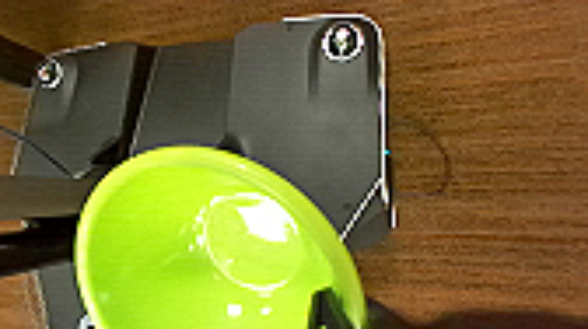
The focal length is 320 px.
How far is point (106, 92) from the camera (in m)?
0.563
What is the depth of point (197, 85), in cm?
56.2
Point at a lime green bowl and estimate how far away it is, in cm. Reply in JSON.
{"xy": [211, 250], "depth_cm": 16.9}
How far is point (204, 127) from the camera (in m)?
0.531
